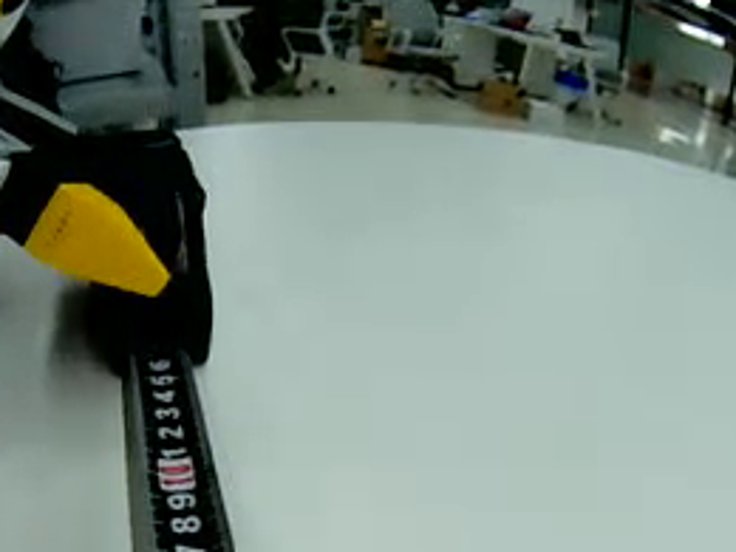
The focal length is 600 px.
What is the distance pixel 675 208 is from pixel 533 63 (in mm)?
4239

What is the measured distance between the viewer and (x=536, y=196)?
0.466 meters

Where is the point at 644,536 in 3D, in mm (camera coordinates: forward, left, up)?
(183, -102, -82)

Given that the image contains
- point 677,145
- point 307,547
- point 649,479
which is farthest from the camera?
point 677,145

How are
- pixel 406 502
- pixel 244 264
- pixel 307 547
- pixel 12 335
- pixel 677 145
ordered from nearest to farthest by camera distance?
pixel 307 547
pixel 406 502
pixel 12 335
pixel 244 264
pixel 677 145

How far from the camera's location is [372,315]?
0.279 metres

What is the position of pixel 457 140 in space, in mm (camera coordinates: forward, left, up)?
(594, -92, 139)

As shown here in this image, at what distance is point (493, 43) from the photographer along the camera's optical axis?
4438mm

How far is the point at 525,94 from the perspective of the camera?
14.203 ft

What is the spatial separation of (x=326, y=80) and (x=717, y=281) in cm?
432.7

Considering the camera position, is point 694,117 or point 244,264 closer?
point 244,264

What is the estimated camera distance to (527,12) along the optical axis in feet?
16.551

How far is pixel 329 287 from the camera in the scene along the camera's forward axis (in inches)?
11.72

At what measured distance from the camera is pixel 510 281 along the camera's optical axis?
0.326 metres

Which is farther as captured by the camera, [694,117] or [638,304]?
[694,117]

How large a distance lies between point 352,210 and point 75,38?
1026mm

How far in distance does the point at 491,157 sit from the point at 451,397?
371 millimetres

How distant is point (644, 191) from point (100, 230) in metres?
0.518

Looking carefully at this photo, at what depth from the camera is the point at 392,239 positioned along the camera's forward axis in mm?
356

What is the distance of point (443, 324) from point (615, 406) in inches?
3.42

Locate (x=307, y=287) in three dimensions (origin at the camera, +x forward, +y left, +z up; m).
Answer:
(0.296, 0.030, -0.006)

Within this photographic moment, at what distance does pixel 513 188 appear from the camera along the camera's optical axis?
473 mm

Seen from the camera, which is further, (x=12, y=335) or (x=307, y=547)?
(x=12, y=335)
